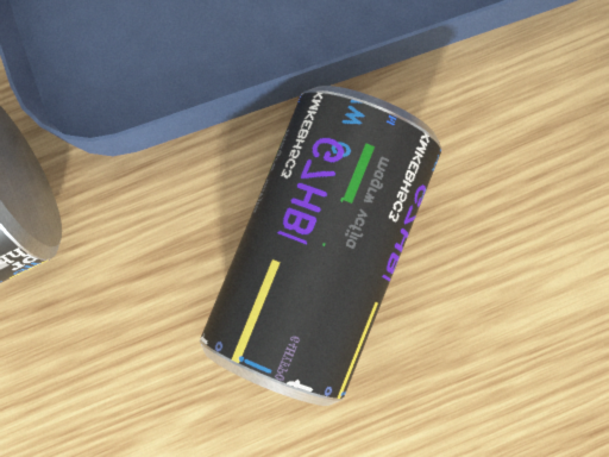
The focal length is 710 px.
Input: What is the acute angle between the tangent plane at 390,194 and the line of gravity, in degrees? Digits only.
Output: 57
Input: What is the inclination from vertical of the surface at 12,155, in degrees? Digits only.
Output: 0
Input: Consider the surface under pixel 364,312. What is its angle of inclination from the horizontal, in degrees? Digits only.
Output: 54
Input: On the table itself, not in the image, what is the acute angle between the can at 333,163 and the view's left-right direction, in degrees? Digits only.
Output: 68
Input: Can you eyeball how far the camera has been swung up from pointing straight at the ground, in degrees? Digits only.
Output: 4
